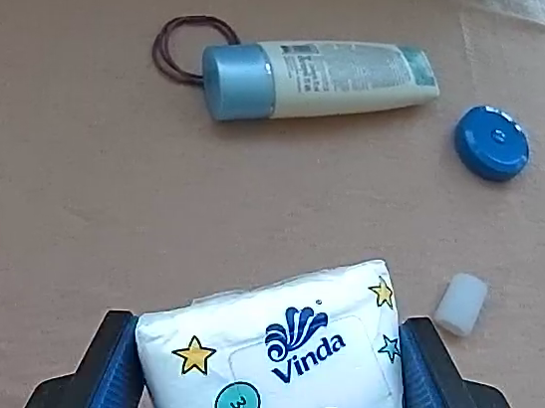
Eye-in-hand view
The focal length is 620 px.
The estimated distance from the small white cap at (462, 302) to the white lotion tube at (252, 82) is 0.153 metres.
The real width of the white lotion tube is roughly 0.040 metres.
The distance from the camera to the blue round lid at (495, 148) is 0.349 metres.
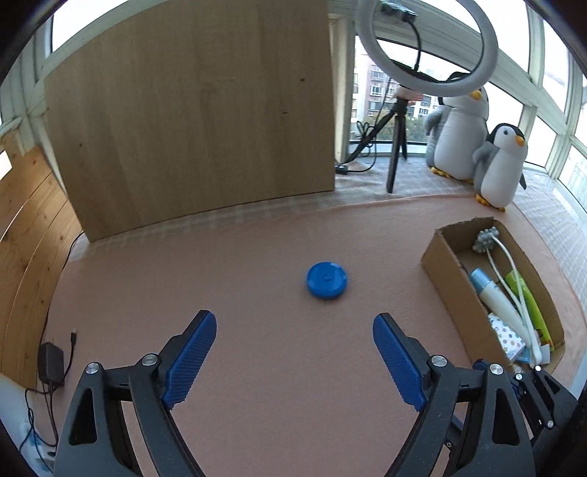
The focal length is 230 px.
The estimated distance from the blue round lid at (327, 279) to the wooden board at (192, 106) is 0.316 metres.
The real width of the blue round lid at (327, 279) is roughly 0.048 metres.
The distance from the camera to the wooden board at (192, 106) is 0.267 metres.
